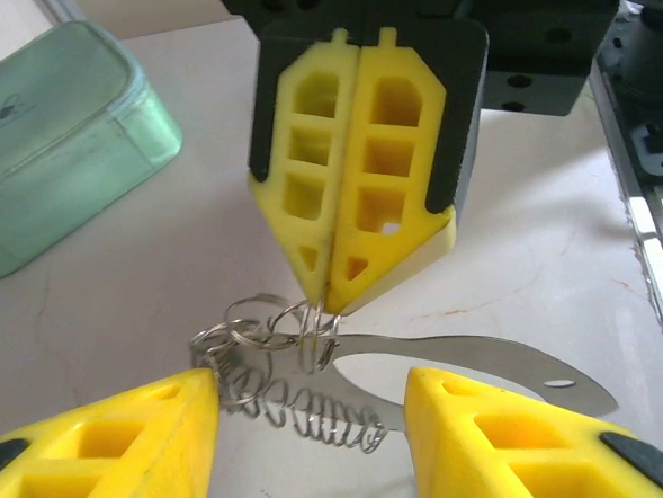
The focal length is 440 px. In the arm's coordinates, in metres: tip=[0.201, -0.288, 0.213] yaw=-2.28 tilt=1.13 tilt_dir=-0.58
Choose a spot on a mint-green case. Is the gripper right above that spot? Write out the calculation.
Mint-green case: at (61, 126)
Going straight down, the gripper lands: below the picture
Offset right in the picture ≈ -0.263 m
Offset up in the picture ≈ 0.291 m
Picture right, in the arm's axes = (cos(yaw), sin(yaw)) = (cos(-2.28), sin(-2.28)) = (-0.651, -0.759)
Picture up, in the arm's axes = (-sin(yaw), cos(yaw)) = (0.759, -0.651)
Move = offset right × picture right + offset up × picture up = -0.263 × (-0.651, -0.759) + 0.291 × (0.759, -0.651) = (0.392, 0.010) m
Goal = tip + move = (0.201, -0.288) + (0.392, 0.010) = (0.593, -0.278) m
Length of the move = √(0.392² + 0.010²) = 0.392 m
Lined up (within 0.02 m)? 0.392 ≥ 0.02, so no
